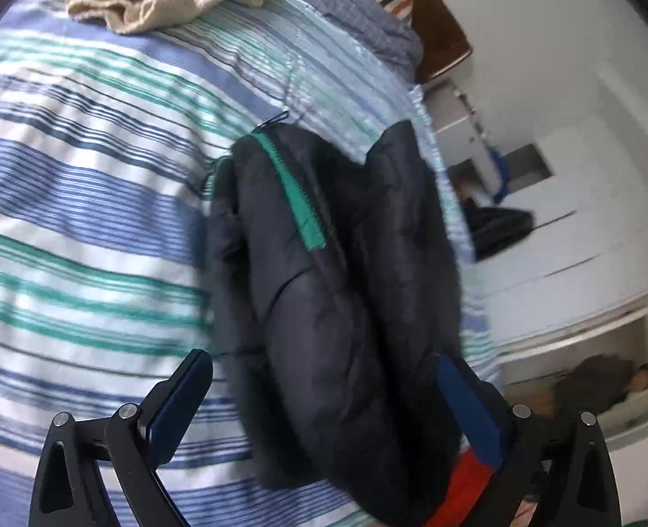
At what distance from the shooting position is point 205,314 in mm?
168

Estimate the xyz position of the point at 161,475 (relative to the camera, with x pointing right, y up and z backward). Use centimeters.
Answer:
(-9.1, -11.5, -10.0)

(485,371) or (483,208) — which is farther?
(483,208)

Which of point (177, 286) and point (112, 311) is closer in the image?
point (112, 311)

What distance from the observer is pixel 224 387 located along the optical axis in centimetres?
15.6

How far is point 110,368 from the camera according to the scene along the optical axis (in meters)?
0.11

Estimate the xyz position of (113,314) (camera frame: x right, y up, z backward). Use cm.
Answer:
(-11.8, -2.7, -12.1)

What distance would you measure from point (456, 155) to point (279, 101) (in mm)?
1805

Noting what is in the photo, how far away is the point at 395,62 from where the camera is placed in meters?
1.08

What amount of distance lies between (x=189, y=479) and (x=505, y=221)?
83.81 inches

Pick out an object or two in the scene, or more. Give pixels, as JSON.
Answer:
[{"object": "green zip tape", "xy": [297, 193]}]

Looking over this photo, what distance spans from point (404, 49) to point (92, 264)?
1.56 metres

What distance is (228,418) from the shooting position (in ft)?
0.49

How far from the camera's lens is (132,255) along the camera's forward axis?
0.463ft

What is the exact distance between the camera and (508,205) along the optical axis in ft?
6.96

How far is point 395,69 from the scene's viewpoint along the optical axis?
1096mm

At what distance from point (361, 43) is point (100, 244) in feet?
4.08

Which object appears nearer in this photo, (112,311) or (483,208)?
(112,311)
